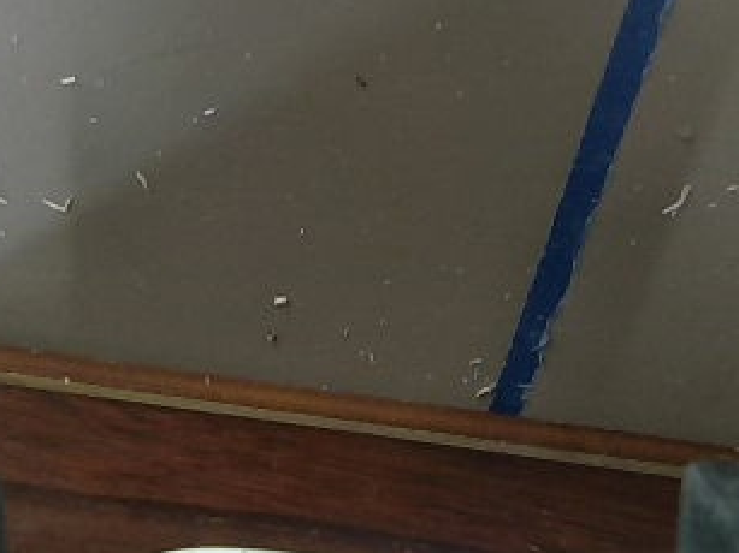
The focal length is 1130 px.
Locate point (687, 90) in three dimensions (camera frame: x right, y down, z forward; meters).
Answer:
(0.077, -0.046, 0.280)

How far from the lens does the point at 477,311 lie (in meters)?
0.318

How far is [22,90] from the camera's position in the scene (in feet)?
0.919

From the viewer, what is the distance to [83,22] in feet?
0.884

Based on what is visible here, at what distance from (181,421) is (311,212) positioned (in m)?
0.070

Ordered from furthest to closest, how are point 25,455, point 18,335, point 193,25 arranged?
point 18,335
point 25,455
point 193,25

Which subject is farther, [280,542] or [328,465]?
[328,465]

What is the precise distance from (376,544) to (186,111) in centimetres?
12.1

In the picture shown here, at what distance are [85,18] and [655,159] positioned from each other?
0.147m

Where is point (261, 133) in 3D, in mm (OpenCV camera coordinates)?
(-28, -37, 287)

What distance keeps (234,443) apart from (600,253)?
11.2 cm

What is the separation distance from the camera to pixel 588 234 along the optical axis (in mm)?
303

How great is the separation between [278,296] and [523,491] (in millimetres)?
86

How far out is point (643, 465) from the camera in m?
0.332

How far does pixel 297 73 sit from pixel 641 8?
0.083 m

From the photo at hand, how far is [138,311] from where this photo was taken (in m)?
0.319

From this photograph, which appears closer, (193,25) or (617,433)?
(193,25)

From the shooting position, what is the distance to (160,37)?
272mm

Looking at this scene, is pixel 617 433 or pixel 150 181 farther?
pixel 617 433

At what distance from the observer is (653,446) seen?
1.112 ft

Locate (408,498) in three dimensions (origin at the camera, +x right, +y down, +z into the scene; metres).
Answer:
(0.010, 0.059, 0.308)

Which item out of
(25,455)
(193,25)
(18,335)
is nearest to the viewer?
(193,25)

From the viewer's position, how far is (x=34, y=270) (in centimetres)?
31.2
